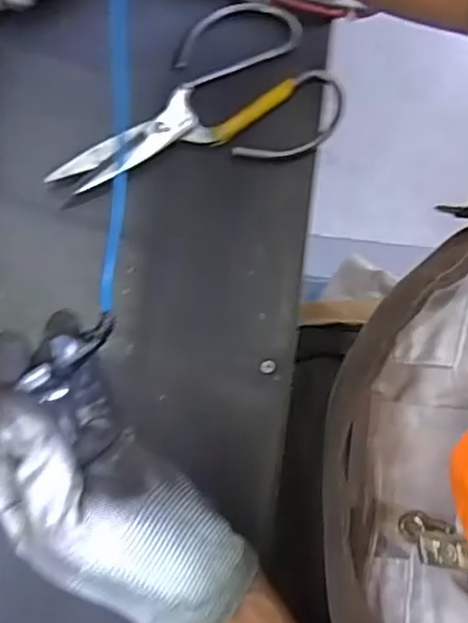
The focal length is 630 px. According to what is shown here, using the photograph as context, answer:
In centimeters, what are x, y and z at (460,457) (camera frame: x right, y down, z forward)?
(7.3, 4.8, 20.9)

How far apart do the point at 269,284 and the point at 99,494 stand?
19.2 cm

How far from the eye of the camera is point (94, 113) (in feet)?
1.412

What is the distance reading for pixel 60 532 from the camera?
24.8cm

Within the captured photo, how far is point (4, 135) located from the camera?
420 millimetres

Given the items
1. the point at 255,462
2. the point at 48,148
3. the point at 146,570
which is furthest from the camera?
the point at 48,148

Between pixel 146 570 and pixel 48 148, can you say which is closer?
pixel 146 570

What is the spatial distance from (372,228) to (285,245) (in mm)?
858

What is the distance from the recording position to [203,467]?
373 millimetres

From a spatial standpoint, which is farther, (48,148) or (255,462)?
(48,148)

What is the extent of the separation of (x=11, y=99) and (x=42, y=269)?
12.5cm

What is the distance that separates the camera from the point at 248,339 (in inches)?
15.71

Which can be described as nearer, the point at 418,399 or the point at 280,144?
the point at 418,399

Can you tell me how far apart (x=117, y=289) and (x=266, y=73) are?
180 millimetres

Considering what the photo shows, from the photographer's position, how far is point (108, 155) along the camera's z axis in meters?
0.408

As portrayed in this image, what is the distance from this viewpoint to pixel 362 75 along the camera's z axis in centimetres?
116.1

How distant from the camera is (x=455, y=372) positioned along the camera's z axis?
0.239m

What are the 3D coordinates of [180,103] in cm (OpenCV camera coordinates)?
(-3.8, -13.7, 42.4)

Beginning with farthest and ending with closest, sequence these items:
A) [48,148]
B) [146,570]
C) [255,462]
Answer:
[48,148] > [255,462] > [146,570]

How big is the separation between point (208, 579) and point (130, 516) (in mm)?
45

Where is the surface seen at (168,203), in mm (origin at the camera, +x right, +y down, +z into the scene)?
(-45, -70, 416)

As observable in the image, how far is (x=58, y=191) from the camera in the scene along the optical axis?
0.405 metres

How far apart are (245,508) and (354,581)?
0.124 meters
